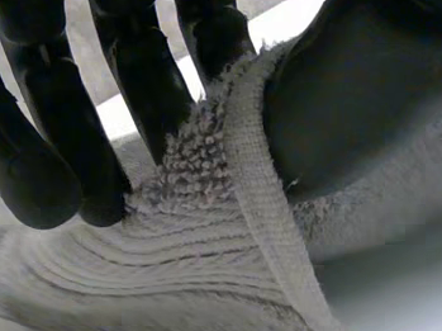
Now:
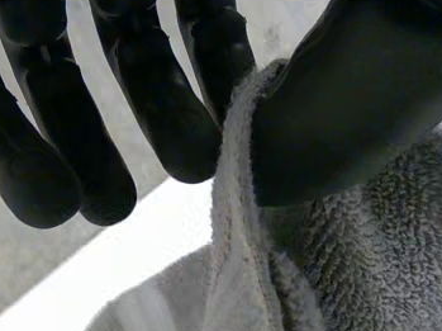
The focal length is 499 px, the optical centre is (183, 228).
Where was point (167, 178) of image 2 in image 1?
hidden
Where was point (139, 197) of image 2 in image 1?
hidden
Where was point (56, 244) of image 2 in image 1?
out of view
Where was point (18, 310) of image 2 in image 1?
out of view
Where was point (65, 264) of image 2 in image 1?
out of view
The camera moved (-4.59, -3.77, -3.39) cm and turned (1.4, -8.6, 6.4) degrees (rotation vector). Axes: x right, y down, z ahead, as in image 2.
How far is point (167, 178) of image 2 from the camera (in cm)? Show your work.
Match in image 1: hidden, so can't triangulate
Estimated depth ≈ 70.8 cm
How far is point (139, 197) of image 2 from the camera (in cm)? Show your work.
Match in image 1: hidden, so can't triangulate
Estimated depth ≈ 69.8 cm
